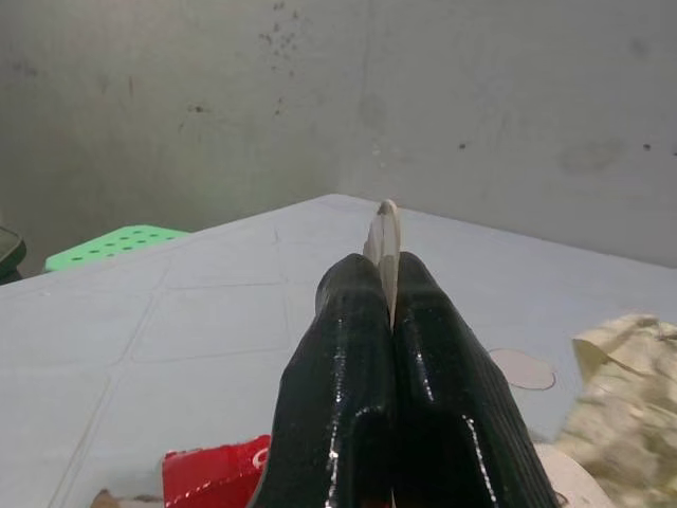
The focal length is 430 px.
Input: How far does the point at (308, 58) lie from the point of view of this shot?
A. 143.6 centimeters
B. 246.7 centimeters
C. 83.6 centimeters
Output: C.
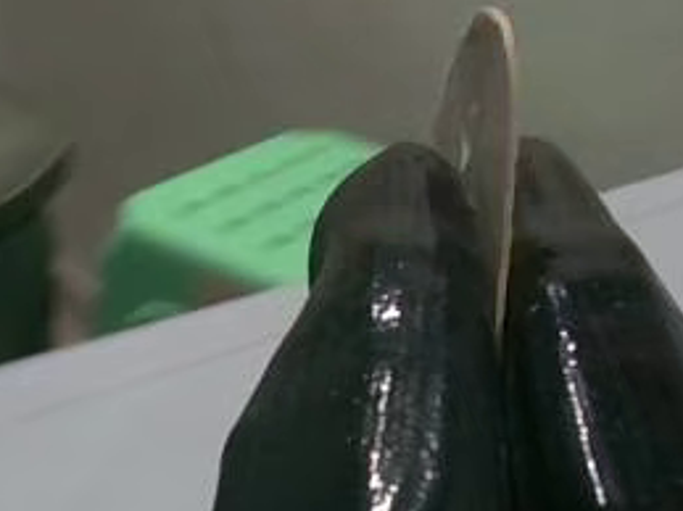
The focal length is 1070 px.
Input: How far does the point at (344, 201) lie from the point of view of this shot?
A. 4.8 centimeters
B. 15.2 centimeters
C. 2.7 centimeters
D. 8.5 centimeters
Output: D.
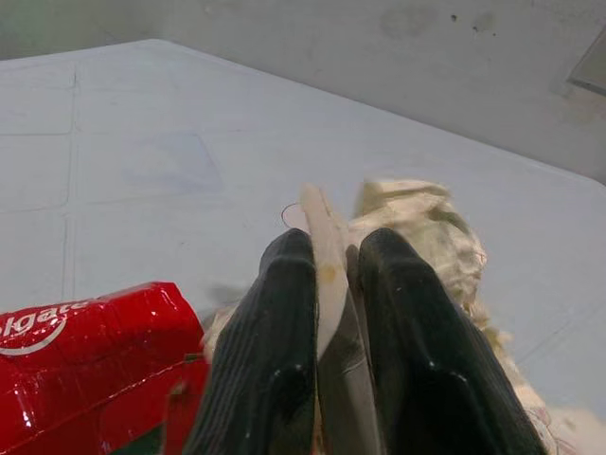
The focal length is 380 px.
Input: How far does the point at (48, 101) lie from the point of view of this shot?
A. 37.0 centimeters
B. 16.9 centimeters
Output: A.
